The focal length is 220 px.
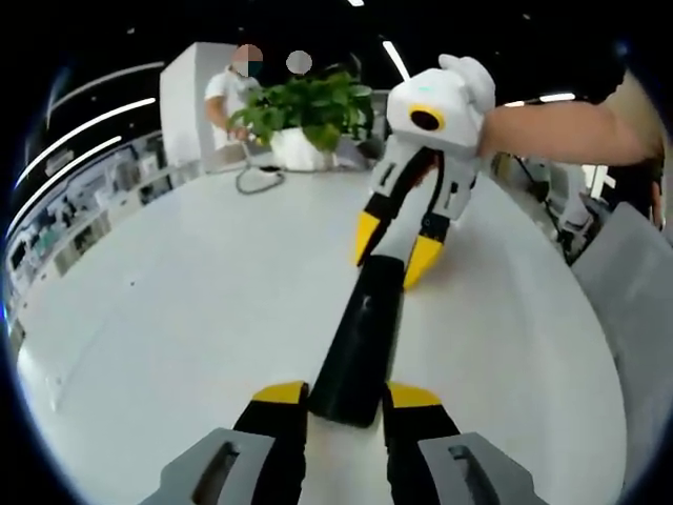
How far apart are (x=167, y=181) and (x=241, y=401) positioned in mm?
3268

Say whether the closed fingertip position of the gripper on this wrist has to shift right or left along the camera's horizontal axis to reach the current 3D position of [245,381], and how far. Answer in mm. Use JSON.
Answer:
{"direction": "left", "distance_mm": 66}

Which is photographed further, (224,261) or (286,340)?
(224,261)

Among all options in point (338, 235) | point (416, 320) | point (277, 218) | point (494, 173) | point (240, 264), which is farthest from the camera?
point (494, 173)

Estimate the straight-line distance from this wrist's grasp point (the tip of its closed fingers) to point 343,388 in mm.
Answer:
23

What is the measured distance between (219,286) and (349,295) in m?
0.13

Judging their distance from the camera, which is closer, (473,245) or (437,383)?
(437,383)

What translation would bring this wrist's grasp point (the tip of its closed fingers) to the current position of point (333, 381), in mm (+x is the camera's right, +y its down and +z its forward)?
(-5, 7, -17)

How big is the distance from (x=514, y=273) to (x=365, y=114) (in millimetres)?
494

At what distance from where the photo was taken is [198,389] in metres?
0.12

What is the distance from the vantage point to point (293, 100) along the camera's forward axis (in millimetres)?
391

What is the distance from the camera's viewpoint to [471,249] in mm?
244

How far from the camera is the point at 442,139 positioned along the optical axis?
140mm

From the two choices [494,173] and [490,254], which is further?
[494,173]

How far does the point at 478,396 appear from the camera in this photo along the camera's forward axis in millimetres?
110

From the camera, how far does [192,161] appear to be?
1.96 metres

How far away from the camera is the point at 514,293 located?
7.12 inches

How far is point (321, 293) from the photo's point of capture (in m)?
0.19

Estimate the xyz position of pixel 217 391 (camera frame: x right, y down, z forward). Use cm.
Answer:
(-8.9, 8.2, 11.6)

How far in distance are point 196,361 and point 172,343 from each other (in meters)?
0.04

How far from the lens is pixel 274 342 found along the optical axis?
152 millimetres

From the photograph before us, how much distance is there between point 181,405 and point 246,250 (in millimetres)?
190

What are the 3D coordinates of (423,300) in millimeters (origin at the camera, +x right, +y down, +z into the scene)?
(64, 25, 182)

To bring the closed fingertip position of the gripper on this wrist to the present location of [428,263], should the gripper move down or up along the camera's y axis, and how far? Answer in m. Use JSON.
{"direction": "up", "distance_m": 0.057}

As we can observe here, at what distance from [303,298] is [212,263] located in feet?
0.45

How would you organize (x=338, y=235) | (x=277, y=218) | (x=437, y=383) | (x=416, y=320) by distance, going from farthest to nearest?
(x=277, y=218)
(x=338, y=235)
(x=416, y=320)
(x=437, y=383)

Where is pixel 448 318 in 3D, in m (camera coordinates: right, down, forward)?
(0.081, 0.038, 0.165)
